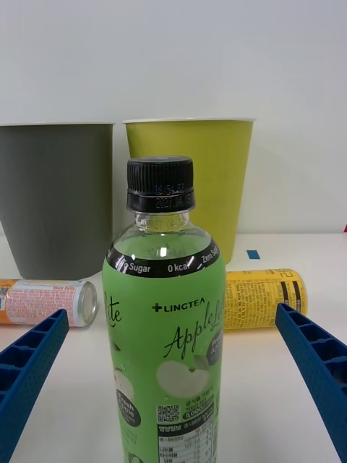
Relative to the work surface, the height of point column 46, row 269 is 26 millimetres.
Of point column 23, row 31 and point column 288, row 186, point column 288, row 186 is lower.
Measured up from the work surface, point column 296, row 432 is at 0 millimetres.
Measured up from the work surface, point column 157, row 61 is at 320 millimetres.
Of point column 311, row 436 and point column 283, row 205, point column 283, row 205 is higher.
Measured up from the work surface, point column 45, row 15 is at 388 millimetres.
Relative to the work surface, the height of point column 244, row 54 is 327 millimetres.
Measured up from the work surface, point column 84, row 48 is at 342 millimetres.
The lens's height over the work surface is 224 millimetres.
